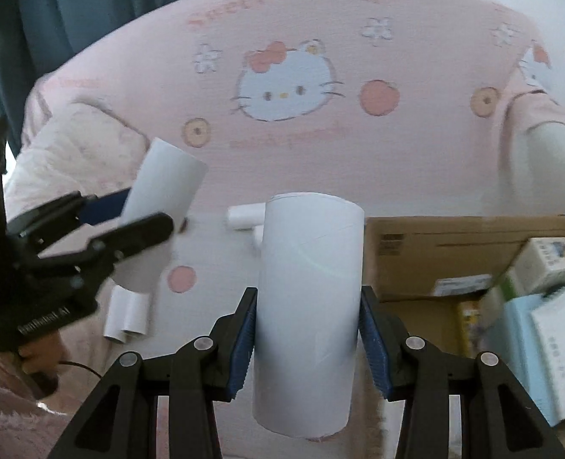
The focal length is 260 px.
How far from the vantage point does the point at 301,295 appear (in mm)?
96

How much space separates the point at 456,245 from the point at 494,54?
36.2 cm

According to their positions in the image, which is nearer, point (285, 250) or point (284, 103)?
point (285, 250)

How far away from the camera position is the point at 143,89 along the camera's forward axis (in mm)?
420

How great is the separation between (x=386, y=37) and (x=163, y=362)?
0.469m

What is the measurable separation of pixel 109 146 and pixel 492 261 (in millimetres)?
695

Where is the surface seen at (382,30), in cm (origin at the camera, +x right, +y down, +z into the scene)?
(15.3, -31.8, 30.6)

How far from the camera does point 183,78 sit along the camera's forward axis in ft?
1.322

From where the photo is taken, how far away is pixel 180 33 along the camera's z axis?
0.339 m

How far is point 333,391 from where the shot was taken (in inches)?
3.55

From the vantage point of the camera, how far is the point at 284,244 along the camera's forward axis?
0.103 metres

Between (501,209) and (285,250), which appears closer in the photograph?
(285,250)

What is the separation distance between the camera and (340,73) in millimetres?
367

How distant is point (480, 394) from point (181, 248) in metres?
0.471

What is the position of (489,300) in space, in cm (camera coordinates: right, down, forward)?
(26.0, 9.3, 24.8)

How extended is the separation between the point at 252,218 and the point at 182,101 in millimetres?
266

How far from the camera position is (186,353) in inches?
2.95

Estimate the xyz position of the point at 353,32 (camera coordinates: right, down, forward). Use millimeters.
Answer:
(108, -316, 322)

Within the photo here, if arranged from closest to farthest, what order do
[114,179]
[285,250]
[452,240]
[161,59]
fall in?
[285,250]
[452,240]
[161,59]
[114,179]

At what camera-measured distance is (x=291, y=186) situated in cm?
48.1

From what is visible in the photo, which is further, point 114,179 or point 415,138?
point 114,179

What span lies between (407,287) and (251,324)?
8.94 inches

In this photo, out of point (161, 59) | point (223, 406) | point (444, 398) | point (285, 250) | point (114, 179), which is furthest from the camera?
point (114, 179)
